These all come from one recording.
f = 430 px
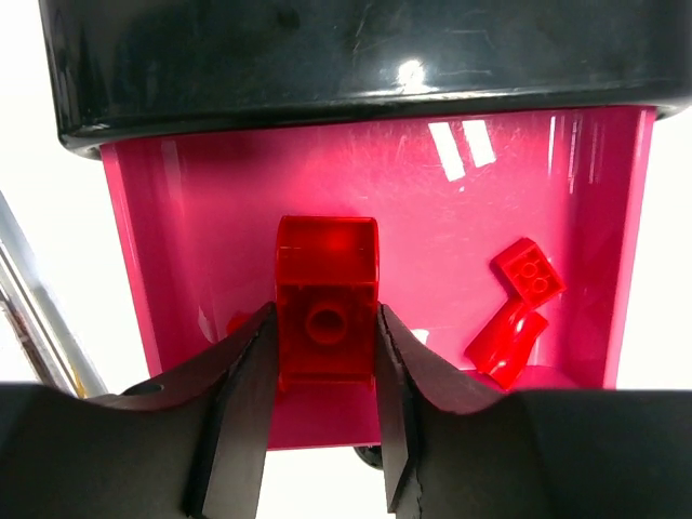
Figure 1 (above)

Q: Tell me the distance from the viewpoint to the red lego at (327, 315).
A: 133 mm.
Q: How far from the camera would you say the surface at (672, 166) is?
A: 289 mm.
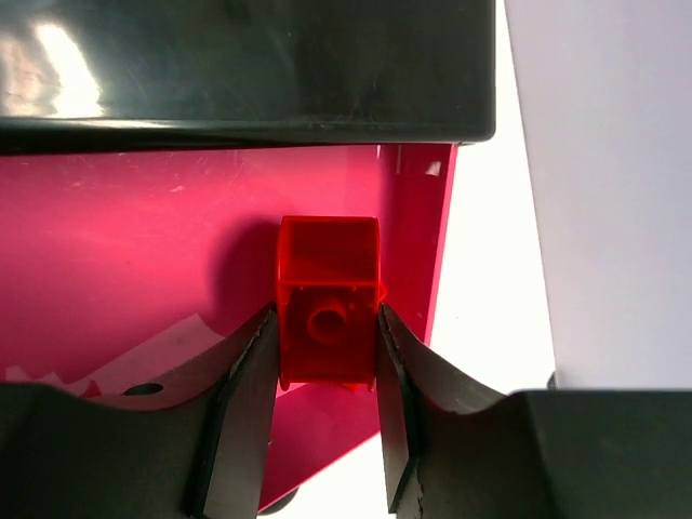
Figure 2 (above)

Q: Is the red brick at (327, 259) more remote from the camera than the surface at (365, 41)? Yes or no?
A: Yes.
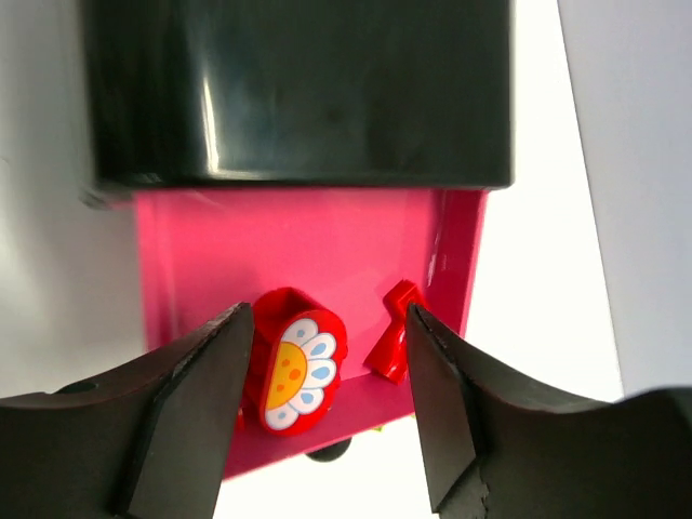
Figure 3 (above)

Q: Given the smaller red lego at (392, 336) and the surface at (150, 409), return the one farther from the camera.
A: The smaller red lego at (392, 336).
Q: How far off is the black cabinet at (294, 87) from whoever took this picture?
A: 140 mm.
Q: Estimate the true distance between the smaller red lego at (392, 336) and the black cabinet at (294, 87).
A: 154 mm.
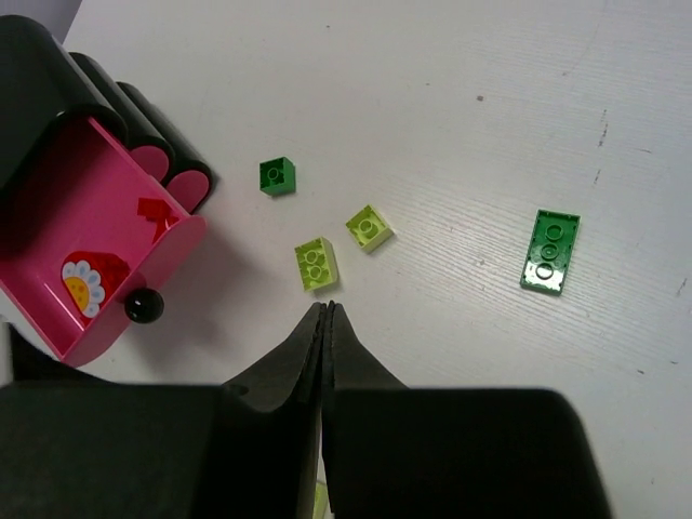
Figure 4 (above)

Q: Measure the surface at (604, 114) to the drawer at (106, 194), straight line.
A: 440 mm.
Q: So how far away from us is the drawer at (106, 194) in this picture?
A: 382 mm.
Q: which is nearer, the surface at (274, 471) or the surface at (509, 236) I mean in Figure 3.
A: The surface at (274, 471).
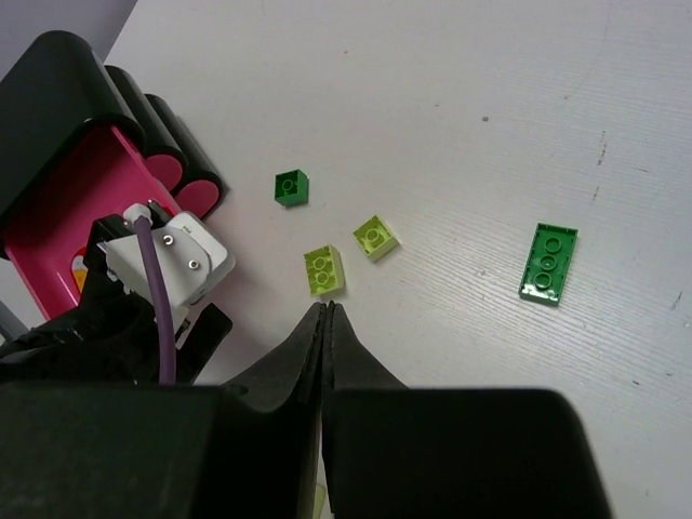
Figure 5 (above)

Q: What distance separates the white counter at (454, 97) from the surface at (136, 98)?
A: 363 mm.
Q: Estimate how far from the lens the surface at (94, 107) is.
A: 388 mm.
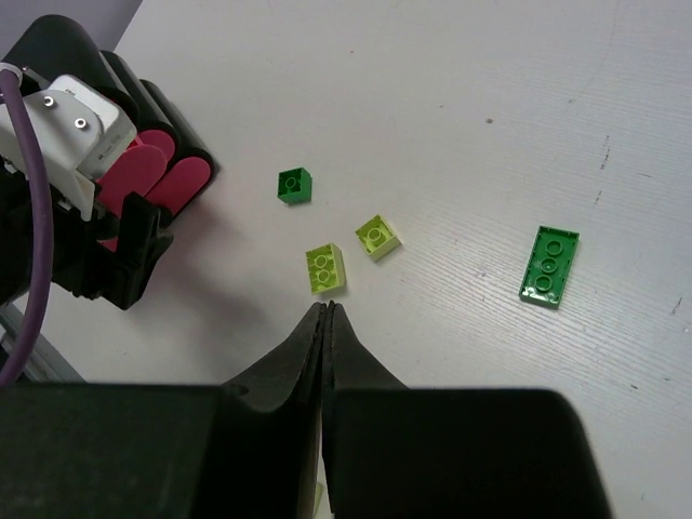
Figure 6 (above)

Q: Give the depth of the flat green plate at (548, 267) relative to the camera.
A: 354 mm.
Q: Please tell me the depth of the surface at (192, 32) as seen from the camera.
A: 676 mm.
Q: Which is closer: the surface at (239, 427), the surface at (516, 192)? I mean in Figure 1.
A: The surface at (239, 427).
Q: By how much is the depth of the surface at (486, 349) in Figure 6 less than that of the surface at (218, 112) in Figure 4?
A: 166 mm.
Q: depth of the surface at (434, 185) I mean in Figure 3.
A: 180 mm.
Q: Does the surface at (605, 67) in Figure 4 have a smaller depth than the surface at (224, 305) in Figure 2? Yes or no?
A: No.
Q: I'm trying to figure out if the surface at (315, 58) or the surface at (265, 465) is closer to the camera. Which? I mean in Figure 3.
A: The surface at (315, 58).
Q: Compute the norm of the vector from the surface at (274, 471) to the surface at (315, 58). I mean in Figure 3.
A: 326 mm.
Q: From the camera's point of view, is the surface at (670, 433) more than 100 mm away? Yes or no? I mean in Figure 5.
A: Yes.
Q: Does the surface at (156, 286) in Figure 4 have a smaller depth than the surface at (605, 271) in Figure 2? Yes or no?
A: Yes.
